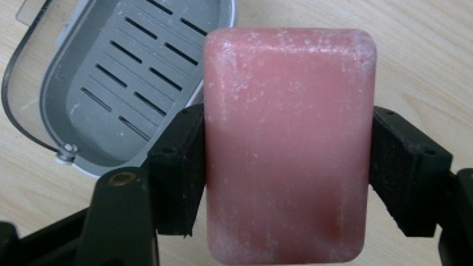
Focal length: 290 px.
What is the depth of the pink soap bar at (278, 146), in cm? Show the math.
Physical size ≈ 4.6 cm
Edges: (207, 146), (368, 146)
Size in pixels = 368 − 207 = 161 px
Depth = focal length × physical size ÷ size in pixels = 290 × 4.6 ÷ 161 = 8.3 cm
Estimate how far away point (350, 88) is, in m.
0.077
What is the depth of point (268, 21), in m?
0.200
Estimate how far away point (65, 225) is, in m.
0.063
